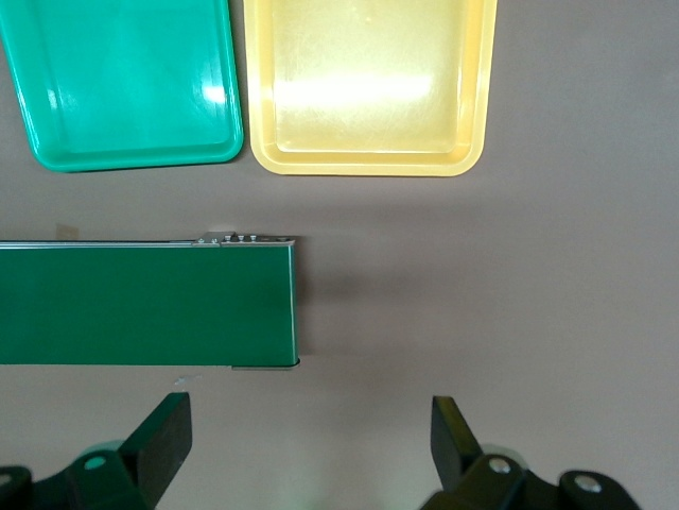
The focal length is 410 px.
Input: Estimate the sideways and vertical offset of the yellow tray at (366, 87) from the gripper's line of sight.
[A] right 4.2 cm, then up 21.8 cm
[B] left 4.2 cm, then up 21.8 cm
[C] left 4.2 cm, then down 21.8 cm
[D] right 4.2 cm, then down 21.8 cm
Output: [A]
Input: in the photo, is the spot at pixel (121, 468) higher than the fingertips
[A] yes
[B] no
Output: [B]
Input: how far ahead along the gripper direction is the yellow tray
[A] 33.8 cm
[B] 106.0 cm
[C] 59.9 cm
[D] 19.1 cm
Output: [A]
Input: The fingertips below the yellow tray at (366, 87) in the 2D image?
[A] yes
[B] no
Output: [A]
